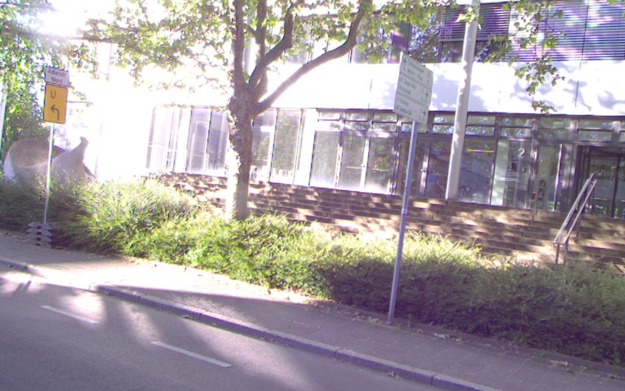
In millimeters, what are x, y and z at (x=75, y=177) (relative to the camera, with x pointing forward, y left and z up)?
(15490, 6015, 440)

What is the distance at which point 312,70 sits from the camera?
38.2 ft

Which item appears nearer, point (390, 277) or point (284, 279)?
point (390, 277)

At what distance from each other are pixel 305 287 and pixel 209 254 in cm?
204

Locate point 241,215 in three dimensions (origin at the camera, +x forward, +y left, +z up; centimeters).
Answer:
(1118, 131, -37)

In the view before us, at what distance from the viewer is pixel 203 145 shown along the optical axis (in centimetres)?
3309

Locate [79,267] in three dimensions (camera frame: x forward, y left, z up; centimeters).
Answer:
(1042, 398, -119)

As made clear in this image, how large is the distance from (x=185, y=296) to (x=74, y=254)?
4025 millimetres

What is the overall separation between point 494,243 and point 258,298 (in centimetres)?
752

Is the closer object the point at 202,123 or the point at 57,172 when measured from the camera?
the point at 57,172

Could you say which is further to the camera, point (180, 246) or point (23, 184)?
point (23, 184)

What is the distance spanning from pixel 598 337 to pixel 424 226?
347 inches

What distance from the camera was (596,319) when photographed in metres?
7.65

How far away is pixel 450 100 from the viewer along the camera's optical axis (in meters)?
22.0

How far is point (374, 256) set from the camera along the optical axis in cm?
974

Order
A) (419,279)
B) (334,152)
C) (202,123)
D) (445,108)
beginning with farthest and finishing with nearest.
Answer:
(202,123) > (334,152) > (445,108) > (419,279)

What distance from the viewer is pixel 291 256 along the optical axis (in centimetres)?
994

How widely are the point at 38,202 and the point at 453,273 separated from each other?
8925 mm

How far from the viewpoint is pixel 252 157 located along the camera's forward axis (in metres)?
11.3

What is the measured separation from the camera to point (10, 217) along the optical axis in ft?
45.2

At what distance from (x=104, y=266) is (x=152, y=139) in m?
20.5

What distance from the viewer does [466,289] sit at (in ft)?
28.5

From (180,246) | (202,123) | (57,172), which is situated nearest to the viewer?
(180,246)
